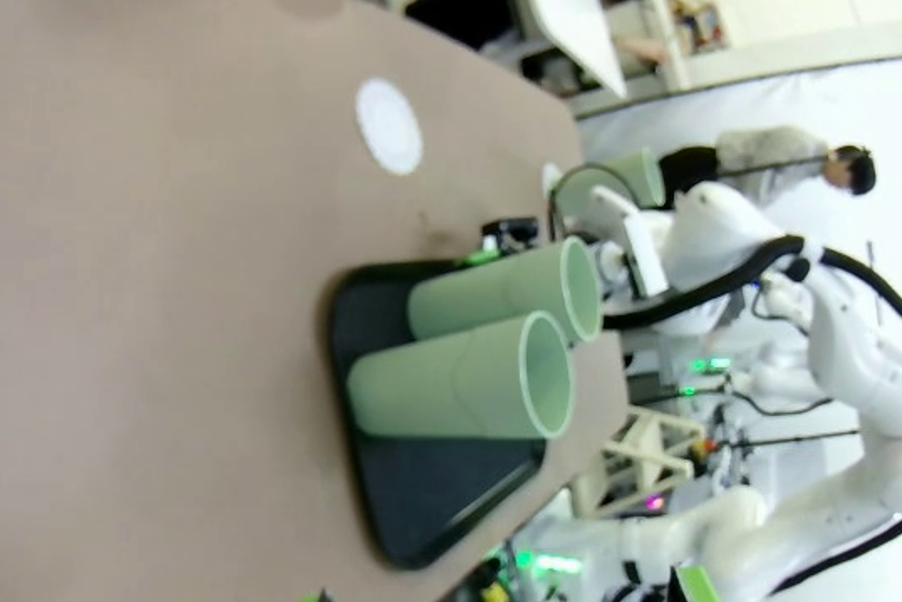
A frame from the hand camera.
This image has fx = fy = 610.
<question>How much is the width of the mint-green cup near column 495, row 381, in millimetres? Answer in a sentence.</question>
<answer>The estimated width of the mint-green cup near column 495, row 381 is 73 millimetres.</answer>
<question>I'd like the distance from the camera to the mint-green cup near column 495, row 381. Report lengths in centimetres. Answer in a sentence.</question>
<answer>In this image, the depth of the mint-green cup near column 495, row 381 is roughly 39.0 centimetres.</answer>
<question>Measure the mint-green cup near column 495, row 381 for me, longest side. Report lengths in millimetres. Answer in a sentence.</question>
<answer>The overall length of the mint-green cup near column 495, row 381 works out to 170 millimetres.</answer>
